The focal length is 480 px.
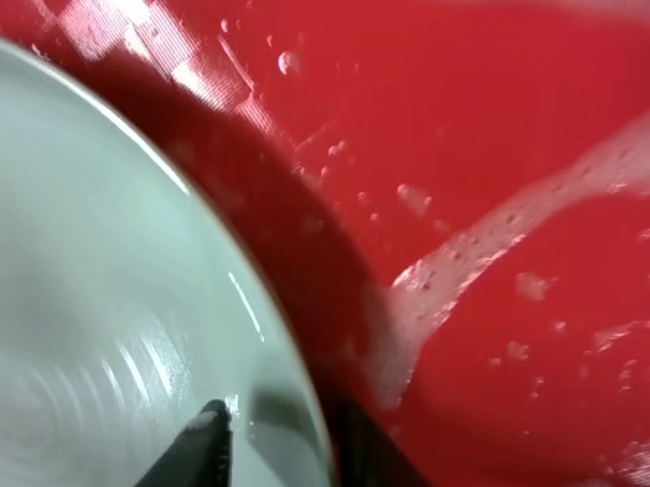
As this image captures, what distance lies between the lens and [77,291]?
10.5 centimetres

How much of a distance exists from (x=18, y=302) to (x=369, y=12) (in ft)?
0.333

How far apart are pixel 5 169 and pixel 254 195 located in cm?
6.0

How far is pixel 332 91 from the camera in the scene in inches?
3.26

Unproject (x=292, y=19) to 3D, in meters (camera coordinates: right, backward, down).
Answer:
(-0.006, -0.081, -0.038)

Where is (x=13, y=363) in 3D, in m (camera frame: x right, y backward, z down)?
(-0.079, -0.114, 0.030)

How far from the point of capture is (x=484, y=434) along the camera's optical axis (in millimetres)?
91

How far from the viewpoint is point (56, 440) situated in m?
0.116

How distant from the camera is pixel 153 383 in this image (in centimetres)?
10.5

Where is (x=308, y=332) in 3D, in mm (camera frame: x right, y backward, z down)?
(-3, -94, 18)

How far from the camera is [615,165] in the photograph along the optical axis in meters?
0.076

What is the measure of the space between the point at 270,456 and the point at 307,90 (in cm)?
7.5

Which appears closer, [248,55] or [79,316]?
[248,55]

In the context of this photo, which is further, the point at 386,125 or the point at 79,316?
the point at 79,316

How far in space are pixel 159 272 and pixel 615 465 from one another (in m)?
0.092

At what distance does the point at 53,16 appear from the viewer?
0.299 ft

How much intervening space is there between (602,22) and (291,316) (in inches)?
2.73

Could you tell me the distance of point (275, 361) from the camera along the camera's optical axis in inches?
3.73

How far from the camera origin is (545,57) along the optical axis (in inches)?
2.94
